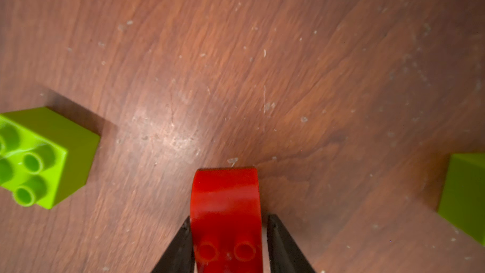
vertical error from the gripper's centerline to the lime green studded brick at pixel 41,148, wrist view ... 47 mm up.
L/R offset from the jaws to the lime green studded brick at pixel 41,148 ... 79 mm left.
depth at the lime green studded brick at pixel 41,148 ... 72 mm.
